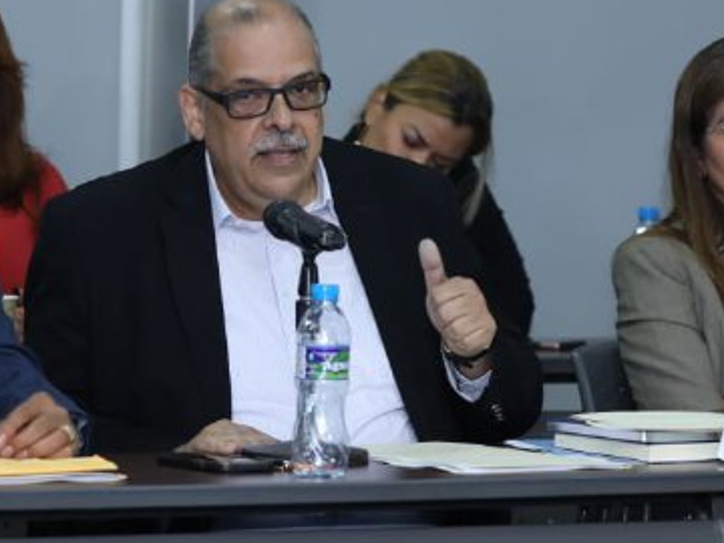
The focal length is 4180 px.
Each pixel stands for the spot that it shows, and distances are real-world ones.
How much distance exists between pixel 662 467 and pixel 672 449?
0.34 ft

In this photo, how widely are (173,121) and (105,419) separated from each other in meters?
4.71

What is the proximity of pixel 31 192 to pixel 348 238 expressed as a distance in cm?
291

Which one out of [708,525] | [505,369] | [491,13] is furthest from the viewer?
[491,13]

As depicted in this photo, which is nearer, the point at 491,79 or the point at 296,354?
the point at 296,354

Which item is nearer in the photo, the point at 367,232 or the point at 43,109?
the point at 367,232

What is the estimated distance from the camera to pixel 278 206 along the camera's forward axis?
5444mm

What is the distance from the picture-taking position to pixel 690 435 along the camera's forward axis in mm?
5599

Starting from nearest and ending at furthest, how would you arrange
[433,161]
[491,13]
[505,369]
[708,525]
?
1. [708,525]
2. [505,369]
3. [433,161]
4. [491,13]

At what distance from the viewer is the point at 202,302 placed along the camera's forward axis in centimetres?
656

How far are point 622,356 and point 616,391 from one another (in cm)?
10

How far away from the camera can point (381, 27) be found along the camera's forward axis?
12.0 meters

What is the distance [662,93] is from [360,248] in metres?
5.90

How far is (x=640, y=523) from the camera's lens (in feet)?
17.0

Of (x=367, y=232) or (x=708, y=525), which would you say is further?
(x=367, y=232)

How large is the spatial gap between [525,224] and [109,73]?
1.60 m

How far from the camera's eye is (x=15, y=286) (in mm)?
9286

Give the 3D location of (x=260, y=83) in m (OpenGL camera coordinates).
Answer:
(-0.16, 0.30, -6.67)

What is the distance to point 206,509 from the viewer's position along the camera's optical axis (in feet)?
15.9

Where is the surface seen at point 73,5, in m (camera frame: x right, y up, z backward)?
(-0.78, 0.72, -11.36)

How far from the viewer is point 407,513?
5.86 m

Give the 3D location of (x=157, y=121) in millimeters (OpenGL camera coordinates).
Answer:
(-551, 404, -11278)

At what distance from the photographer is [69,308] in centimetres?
672
